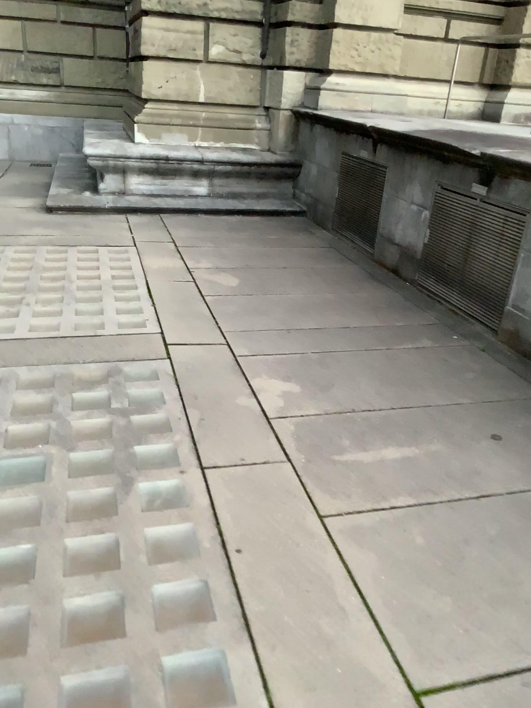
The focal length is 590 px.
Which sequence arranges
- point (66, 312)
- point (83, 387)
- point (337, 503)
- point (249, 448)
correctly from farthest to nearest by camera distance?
point (66, 312)
point (83, 387)
point (249, 448)
point (337, 503)

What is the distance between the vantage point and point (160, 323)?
393 cm

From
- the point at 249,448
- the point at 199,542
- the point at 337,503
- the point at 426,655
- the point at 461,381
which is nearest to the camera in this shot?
the point at 426,655

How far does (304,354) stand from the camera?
144 inches

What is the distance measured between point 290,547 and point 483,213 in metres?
3.11

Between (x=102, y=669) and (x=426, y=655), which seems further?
(x=426, y=655)

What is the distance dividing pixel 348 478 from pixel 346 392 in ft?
2.56

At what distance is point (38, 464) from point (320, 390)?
1503mm

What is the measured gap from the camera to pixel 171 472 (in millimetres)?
2443

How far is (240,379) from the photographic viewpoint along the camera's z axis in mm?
3277

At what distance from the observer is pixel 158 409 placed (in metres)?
2.91

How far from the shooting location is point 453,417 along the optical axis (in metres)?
3.05

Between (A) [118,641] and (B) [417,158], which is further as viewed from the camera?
(B) [417,158]

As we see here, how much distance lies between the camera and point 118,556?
6.55 feet

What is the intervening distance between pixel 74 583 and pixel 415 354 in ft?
8.45

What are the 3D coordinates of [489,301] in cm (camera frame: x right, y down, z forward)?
(162, -32, 421)

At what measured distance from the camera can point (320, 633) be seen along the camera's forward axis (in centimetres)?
176

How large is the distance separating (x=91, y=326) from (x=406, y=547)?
8.18ft

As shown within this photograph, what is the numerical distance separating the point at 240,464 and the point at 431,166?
3339 millimetres

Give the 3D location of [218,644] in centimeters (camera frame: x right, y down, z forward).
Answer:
(-13, 86, 170)

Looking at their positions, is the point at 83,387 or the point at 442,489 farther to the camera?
the point at 83,387

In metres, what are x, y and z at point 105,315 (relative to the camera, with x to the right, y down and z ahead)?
(-1.08, -0.21, 3.99)

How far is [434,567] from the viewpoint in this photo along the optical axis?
6.72 ft
